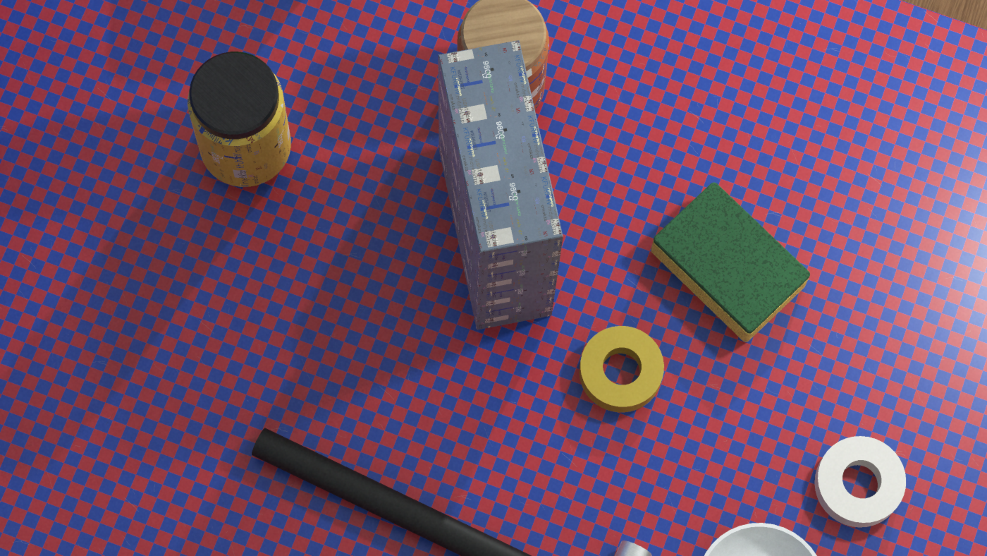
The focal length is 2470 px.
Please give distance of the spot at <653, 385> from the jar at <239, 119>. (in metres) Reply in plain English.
About 0.40 metres.
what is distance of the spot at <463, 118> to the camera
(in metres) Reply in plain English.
Roughly 1.88 metres from the viewpoint.
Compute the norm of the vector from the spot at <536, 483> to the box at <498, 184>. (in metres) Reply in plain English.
I get 0.28 metres.
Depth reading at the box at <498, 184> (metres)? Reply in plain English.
Maybe 1.87 metres.
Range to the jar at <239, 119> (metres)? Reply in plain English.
Its depth is about 1.97 metres.
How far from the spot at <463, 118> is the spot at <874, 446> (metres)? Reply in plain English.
I get 0.44 metres.
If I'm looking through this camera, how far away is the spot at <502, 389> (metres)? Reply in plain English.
It's 2.04 metres away.
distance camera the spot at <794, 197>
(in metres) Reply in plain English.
I'd say 2.10 metres.
